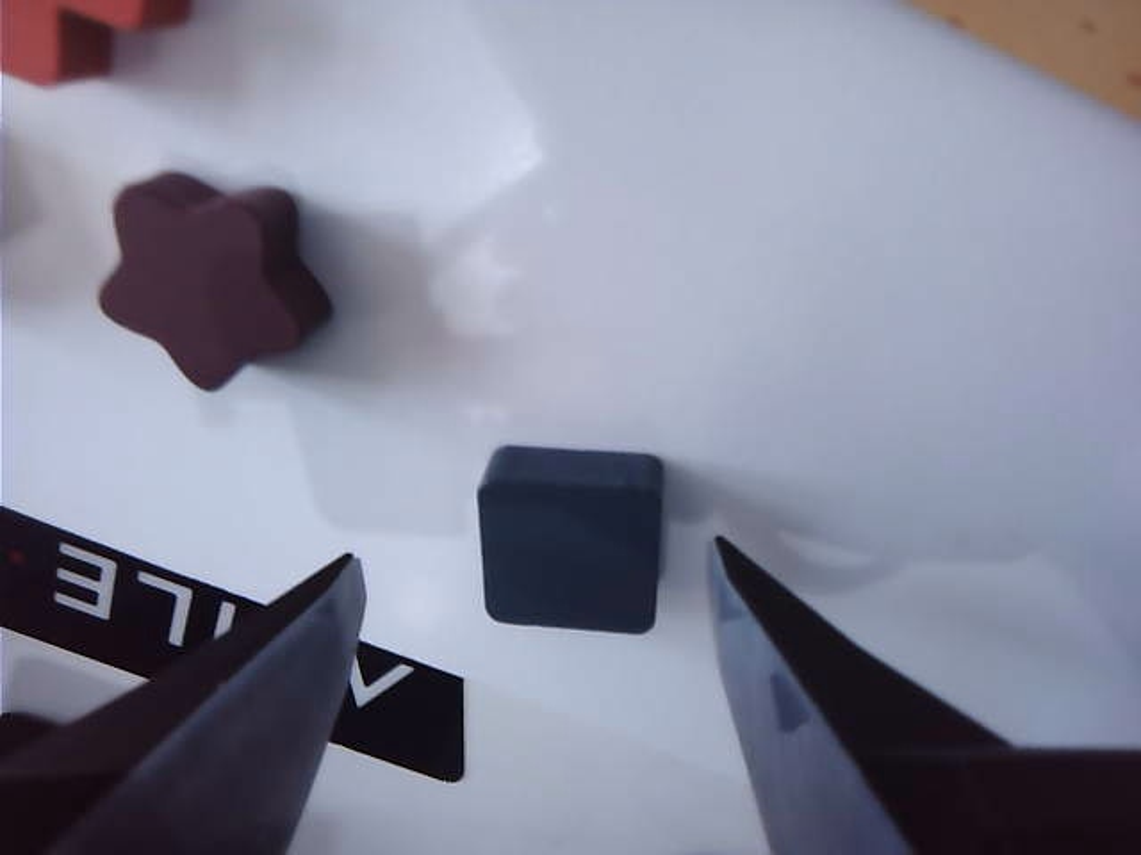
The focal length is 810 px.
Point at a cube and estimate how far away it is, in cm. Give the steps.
Location: (571, 537)
Edge pixels: (479, 534), (663, 545)
Apparent size = √((663 − 479)² + (545 − 534)²) = 184 px
Physical size ≈ 3.1 cm
Depth = focal length × physical size ÷ apparent size = 810 × 3.1 ÷ 184 = 13.6 cm
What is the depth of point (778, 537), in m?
0.150
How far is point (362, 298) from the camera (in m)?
0.131
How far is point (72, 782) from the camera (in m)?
0.067
